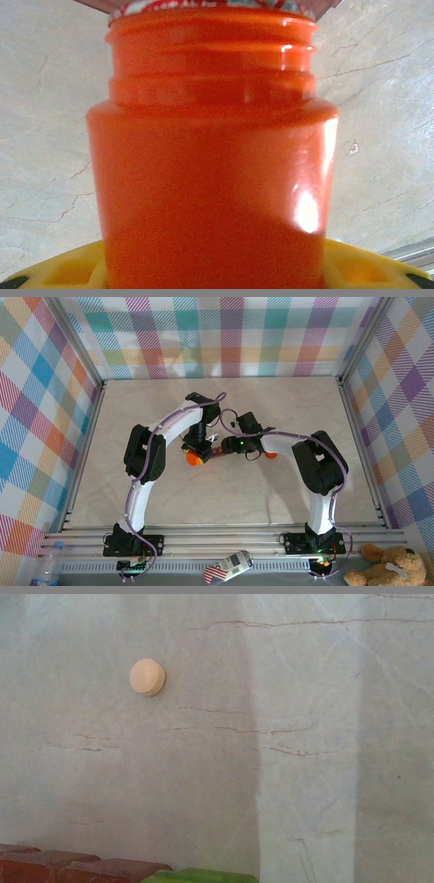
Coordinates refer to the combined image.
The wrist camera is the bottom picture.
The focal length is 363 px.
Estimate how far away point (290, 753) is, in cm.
10.1
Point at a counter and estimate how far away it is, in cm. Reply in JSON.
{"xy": [359, 751], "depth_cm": 9.4}
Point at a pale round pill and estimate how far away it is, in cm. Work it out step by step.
Location: (147, 677)
Opposite edges: (147, 658), (147, 695)
Apparent size = 695 - 658 = 37 px
True size: about 1.2 cm
Distance = focal length * true size / apparent size = 363 * 1.2 / 37 = 11.8 cm
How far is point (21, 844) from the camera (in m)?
0.142
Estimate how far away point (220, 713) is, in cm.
11.0
